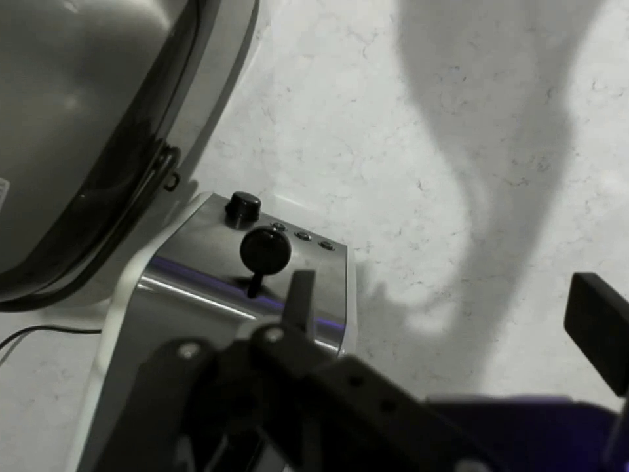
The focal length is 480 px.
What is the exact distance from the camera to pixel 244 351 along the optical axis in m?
0.115

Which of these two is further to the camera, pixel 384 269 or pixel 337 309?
pixel 384 269

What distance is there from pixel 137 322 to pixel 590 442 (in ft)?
0.835

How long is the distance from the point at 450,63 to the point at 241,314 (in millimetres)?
277

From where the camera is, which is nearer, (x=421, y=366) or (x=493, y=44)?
(x=493, y=44)

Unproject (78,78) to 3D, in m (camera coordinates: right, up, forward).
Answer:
(-0.112, 0.075, 0.239)

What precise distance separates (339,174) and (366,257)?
3.45 inches

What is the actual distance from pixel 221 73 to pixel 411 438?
323 millimetres

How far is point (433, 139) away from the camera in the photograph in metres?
0.428

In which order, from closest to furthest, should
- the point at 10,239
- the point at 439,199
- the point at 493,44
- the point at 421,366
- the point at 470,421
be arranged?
the point at 470,421 → the point at 10,239 → the point at 493,44 → the point at 439,199 → the point at 421,366

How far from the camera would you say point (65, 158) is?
0.838ft

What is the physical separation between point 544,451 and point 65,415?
1.934 feet

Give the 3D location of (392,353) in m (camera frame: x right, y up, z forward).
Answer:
(0.083, -0.125, 0.510)

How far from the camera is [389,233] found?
0.462m

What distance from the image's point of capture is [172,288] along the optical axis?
28.4 centimetres

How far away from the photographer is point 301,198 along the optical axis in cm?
45.5

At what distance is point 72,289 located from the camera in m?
0.345

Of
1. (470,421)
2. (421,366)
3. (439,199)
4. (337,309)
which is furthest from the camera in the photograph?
(421,366)

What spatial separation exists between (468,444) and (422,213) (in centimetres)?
39.3

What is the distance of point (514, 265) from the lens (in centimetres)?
46.6

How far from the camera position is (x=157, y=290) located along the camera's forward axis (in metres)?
0.282

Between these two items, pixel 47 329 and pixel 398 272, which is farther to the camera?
pixel 47 329

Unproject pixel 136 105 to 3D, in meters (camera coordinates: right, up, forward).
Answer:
(-0.093, 0.068, 0.260)
